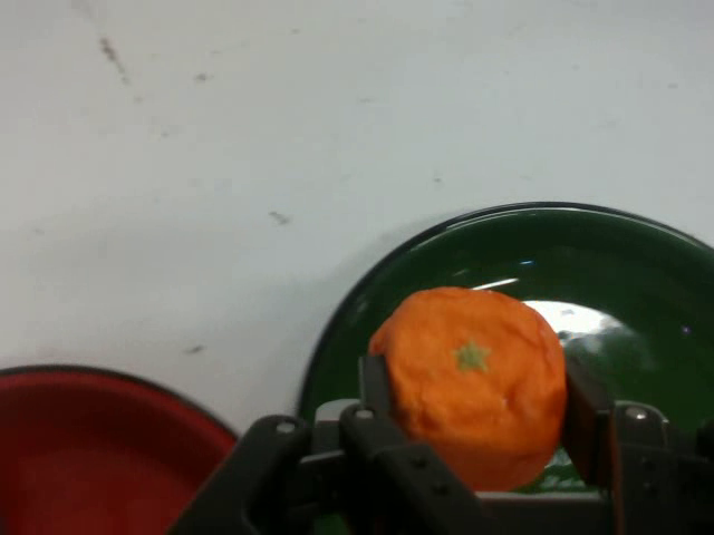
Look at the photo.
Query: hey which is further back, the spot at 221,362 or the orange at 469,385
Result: The spot at 221,362 is deeper.
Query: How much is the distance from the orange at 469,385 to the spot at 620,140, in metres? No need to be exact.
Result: Roughly 0.25 m.
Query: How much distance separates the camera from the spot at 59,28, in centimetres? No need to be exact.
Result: The camera is 40 cm from the spot at 59,28.
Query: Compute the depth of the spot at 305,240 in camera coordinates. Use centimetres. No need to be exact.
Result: The spot at 305,240 sits about 34 cm away.
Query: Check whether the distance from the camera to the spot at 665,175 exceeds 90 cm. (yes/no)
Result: No
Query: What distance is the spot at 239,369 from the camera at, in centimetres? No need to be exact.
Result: Approximately 32 cm.
